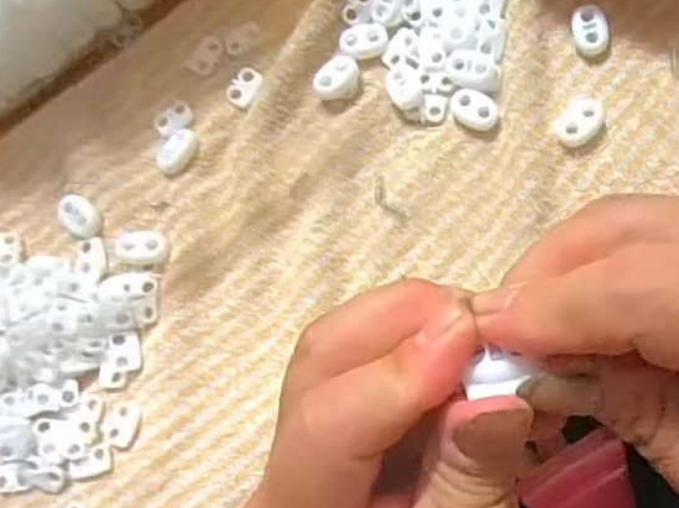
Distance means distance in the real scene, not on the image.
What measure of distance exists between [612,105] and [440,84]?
77 mm

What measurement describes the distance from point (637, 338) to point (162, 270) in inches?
9.90

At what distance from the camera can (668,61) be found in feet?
0.956

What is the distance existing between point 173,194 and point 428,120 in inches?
4.80

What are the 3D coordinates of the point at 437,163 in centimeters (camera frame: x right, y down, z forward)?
(4.4, -4.0, 31.0)

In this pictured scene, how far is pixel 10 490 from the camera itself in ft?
1.078

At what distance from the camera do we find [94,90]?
370 millimetres

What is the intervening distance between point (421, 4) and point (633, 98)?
105 mm

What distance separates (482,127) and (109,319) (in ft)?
0.608

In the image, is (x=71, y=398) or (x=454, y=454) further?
(x=71, y=398)

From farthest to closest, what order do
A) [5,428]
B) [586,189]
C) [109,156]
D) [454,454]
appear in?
[109,156]
[5,428]
[586,189]
[454,454]

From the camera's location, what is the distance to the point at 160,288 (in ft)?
1.087

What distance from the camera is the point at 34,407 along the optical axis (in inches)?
12.93

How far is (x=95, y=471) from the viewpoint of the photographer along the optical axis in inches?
12.62

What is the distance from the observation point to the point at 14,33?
13.07 inches

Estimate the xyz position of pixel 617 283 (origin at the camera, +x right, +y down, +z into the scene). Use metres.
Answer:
(0.051, 0.005, 0.122)

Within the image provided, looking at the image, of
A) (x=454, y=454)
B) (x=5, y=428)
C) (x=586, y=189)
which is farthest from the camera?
(x=5, y=428)

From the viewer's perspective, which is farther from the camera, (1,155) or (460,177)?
(1,155)

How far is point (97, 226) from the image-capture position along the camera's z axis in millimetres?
348

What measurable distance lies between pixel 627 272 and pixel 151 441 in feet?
0.820

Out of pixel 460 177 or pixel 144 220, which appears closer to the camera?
pixel 460 177

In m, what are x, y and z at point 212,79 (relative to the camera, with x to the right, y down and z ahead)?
(-0.057, -0.081, 0.350)

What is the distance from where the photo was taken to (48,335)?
1.087 ft
